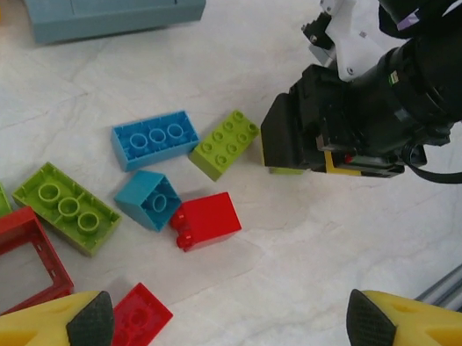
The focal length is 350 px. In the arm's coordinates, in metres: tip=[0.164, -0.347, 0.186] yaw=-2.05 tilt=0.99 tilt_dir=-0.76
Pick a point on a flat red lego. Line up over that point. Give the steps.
Flat red lego: pixel (138, 319)
Spot straight below the gripper: (137, 337)
Error right in the image: about 0.000 m
Error up in the image: about 0.011 m
Image right, in the arm's axes = (cos(yaw), sin(yaw)) = (cos(-2.05), sin(-2.05)) = (-0.461, -0.887)
Image up, in the arm's axes = (-sin(yaw), cos(yaw)) = (0.887, -0.461)
Move = error right * image right + error up * image up = 0.000 * (-0.461, -0.887) + 0.011 * (0.887, -0.461) = (0.010, -0.005) m
New position = tip + move = (0.164, -0.347) + (0.010, -0.005) = (0.174, -0.352) m
Length of the move = sqrt(0.010^2 + (-0.005)^2) = 0.011 m
Lined up to begin with (within 0.02 m)? 0.011 < 0.02, so yes
